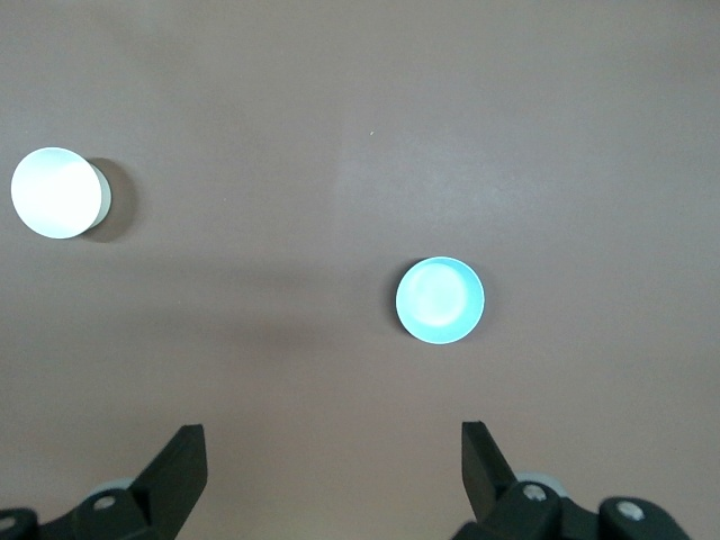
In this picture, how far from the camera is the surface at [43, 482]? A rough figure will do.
67cm
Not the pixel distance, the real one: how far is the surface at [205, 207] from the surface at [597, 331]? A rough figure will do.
60cm
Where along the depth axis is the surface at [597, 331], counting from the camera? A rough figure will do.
63cm
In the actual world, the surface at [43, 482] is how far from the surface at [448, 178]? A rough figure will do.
77cm
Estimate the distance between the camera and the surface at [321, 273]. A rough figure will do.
63cm
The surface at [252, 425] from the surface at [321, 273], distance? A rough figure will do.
25cm
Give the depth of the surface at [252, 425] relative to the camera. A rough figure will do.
66cm
